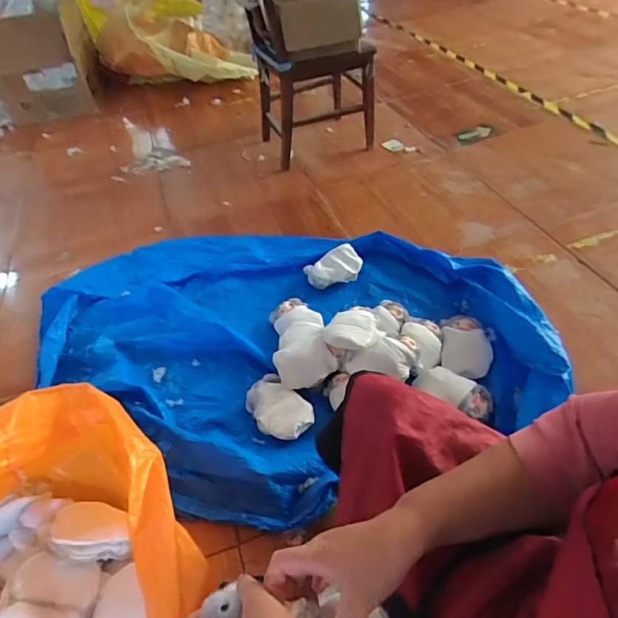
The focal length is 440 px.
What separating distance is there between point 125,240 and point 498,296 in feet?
4.43

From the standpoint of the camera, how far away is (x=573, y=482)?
38.1cm

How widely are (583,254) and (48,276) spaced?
182.9 centimetres

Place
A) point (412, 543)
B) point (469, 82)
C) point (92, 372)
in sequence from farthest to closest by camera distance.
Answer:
point (469, 82) > point (92, 372) > point (412, 543)

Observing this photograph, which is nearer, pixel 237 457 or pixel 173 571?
pixel 173 571

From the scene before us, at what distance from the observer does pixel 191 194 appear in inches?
71.22

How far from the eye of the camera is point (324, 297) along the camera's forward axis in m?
1.33

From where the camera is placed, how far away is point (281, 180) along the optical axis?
1834mm

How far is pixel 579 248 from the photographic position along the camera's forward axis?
1393mm

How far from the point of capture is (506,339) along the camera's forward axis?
1.13 meters

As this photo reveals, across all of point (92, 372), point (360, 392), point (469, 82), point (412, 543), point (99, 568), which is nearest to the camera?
point (412, 543)

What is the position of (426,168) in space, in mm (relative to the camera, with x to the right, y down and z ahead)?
(470, -562, 1766)

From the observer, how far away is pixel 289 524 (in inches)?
35.34

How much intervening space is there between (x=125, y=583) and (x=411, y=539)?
0.61 meters

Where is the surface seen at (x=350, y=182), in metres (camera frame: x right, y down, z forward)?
(0.168, -0.519, 1.813)

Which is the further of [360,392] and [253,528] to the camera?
[253,528]

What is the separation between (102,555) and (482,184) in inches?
64.42

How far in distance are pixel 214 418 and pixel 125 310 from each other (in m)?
0.49

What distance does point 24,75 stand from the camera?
215.6cm

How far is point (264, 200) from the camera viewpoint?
1.75 meters

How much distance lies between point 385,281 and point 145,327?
0.73 meters

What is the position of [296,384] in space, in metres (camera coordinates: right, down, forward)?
(-0.030, 0.185, 1.081)

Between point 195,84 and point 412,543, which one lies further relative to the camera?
point 195,84
